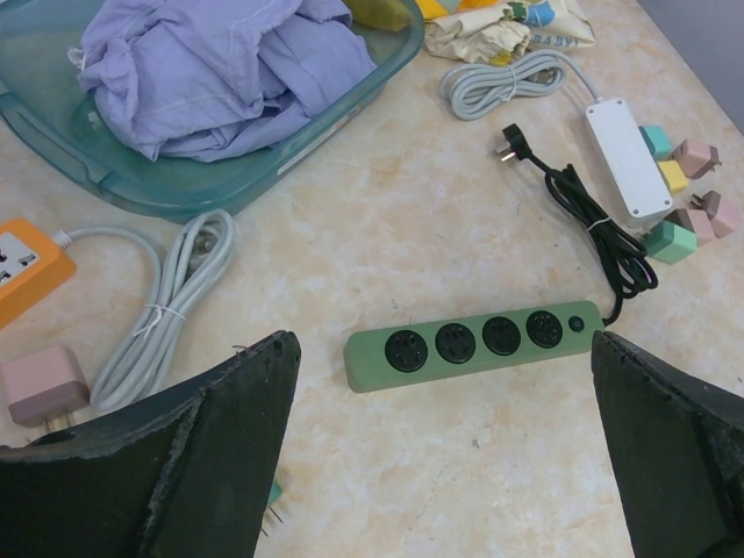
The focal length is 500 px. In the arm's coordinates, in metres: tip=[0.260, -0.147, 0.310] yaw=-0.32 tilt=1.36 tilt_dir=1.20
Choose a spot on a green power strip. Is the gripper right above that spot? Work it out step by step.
Green power strip: at (396, 357)
Where the gripper would land: (358, 469)
Gap right in the picture: about 0.023 m
Gap up in the picture: about 0.086 m
Picture right, in the arm's axes = (cos(yaw), sin(yaw)) = (cos(-0.32), sin(-0.32)) = (0.949, -0.315)
Picture up, in the arm's axes = (-sin(yaw), cos(yaw)) = (0.315, 0.949)
Move = gap right * picture right + gap up * picture up = 0.023 * (0.949, -0.315) + 0.086 * (0.315, 0.949) = (0.049, 0.074) m
Target = tip + move = (0.260, -0.147) + (0.049, 0.074) = (0.309, -0.073) m
Length of the move = sqrt(0.049^2 + 0.074^2) = 0.089 m
Lined up (within 0.02 m)? 0.089 >= 0.02, so no
